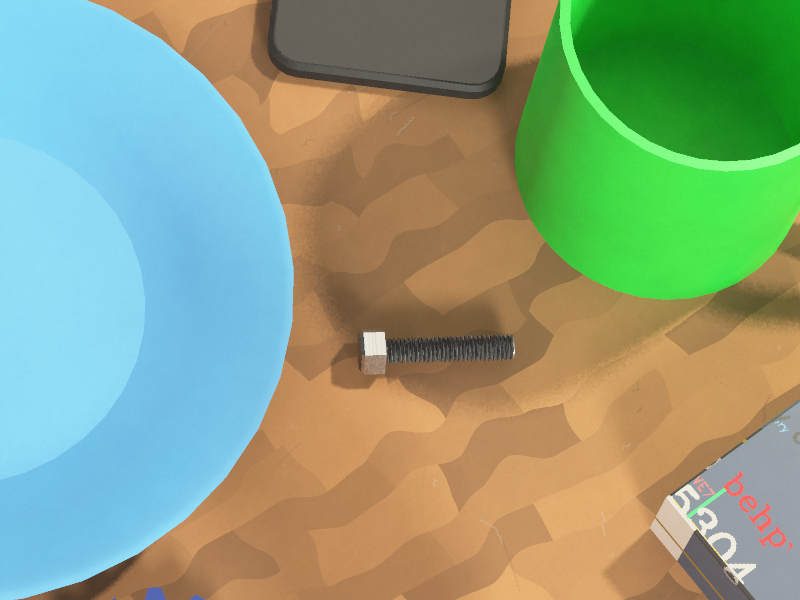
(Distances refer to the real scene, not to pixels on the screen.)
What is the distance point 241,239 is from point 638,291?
0.398 feet

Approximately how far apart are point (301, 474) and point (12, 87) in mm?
146

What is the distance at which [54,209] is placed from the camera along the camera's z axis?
102.8cm

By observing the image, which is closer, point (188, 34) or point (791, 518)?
point (791, 518)

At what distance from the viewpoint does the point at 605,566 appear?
1.007m

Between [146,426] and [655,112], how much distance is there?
18.9cm

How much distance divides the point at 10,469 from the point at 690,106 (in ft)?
0.782

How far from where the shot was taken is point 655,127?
3.474 ft

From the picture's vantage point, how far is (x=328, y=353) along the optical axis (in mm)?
1024

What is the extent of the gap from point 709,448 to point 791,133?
0.105m

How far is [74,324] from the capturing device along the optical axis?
3.328 ft

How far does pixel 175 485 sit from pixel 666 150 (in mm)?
168

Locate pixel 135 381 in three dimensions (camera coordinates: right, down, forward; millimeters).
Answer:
(-77, 24, 1008)

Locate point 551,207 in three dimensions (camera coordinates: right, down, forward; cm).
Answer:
(4.5, -2.7, 102.6)

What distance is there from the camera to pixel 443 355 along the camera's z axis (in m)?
1.019

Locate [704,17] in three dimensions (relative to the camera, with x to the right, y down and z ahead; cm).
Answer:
(9.3, -8.6, 105.4)

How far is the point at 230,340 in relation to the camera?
100.4 centimetres

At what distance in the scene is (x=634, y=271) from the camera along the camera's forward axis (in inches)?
40.37

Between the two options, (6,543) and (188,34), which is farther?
(188,34)

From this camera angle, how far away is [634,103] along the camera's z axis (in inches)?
41.78
